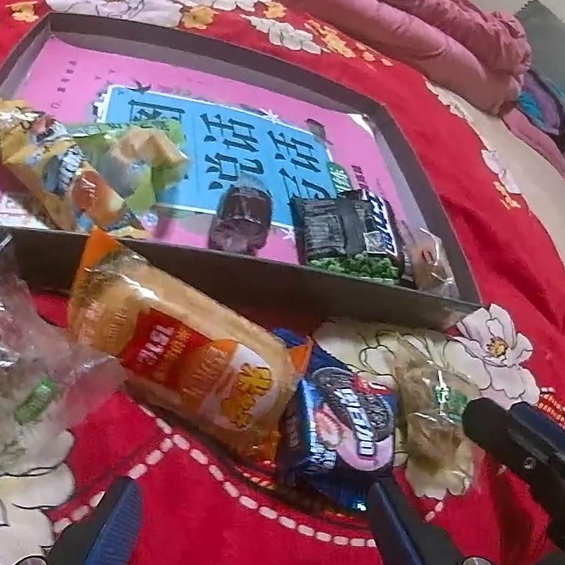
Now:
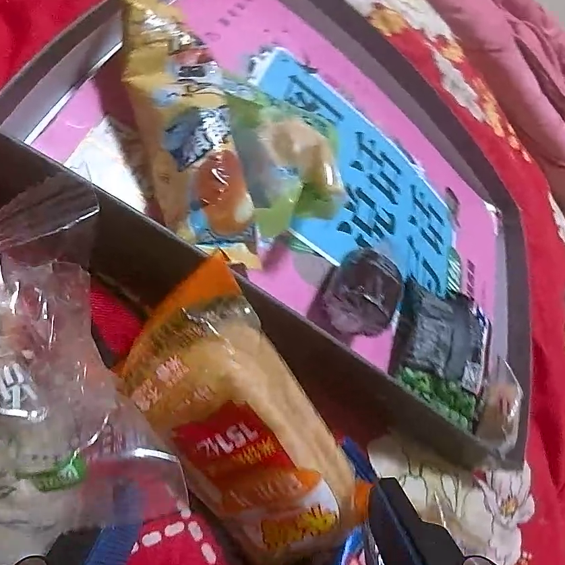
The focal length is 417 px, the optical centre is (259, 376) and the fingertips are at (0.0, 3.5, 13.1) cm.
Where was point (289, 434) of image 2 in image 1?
[196, 320]
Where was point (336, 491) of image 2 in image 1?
[261, 353]
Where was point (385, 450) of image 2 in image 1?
[335, 335]
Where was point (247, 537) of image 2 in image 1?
[217, 426]
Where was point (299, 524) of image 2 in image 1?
[242, 388]
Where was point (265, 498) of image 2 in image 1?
[208, 379]
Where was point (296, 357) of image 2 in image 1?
[201, 281]
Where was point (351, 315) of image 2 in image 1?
[234, 237]
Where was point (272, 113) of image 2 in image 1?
[115, 133]
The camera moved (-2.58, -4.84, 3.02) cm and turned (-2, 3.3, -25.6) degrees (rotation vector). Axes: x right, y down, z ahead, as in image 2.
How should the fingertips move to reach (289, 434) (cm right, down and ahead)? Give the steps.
In image 1: (196, 320)
Lens distortion: small
Without the rotation = (196, 320) rotated by (2, -3.3, 25.6) degrees = (206, 278)
Shift in y = 278 - 434 = -156 px
Pixels from centre = 278 - 376 = -98 px
Depth = (focal length * move down - pixels from centre * move ahead) / shift = (417 * (-4.84) - (-98) * 3.02) / (-156) = (-2018.28 - (-295.96)) / (-156) = -1722.32 / (-156) = 11.0 cm
Right of the camera = (x - centre x) * depth / focal length = (289 - 259) * 11.0 / 417 = 0.8 cm
Down from the camera = (y - centre y) * depth / focal length = (434 - 376) * 11.0 / 417 = 1.5 cm
Offset = (right, down, depth) - fingertips = (0.8, 1.5, 11.0) - (0.0, 3.5, 13.1) = (0.8, -2.0, -2.1) cm
Is that point where the fingertips would close? no
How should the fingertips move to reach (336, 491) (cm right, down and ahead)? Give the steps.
In image 1: (261, 353)
Lens distortion: small
Without the rotation = (261, 353) rotated by (2, -3.3, 25.6) degrees = (251, 337)
Shift in y = 337 - 491 = -154 px
Pixels from centre = 337 - 376 = -39 px
Depth = (focal length * move down - pixels from centre * move ahead) / shift = (417 * (-4.84) - (-39) * 3.02) / (-154) = (-2018.28 - (-117.78)) / (-154) = -1900.5 / (-154) = 12.3 cm
Right of the camera = (x - centre x) * depth / focal length = (336 - 259) * 12.3 / 417 = 2.3 cm
Down from the camera = (y - centre y) * depth / focal length = (491 - 376) * 12.3 / 417 = 3.4 cm
Offset = (right, down, depth) - fingertips = (2.3, 3.4, 12.3) - (0.0, 3.5, 13.1) = (2.3, -0.1, -0.8) cm
Is that point where the fingertips would close? maybe
